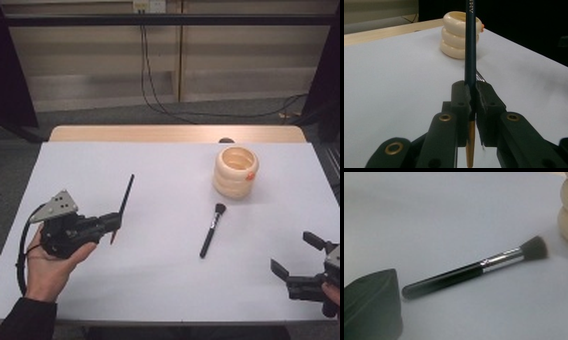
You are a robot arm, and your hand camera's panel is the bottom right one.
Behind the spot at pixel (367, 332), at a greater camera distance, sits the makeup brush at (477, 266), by 199 mm.
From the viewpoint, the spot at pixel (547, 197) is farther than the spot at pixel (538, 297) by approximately 170 mm.
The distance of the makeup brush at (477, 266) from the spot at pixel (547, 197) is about 207 mm.
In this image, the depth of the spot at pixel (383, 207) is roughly 429 mm.
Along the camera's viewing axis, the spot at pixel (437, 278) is 266 mm out.
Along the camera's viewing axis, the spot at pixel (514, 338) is 212 mm out.
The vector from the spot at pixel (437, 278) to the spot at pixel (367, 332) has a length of 191 mm.
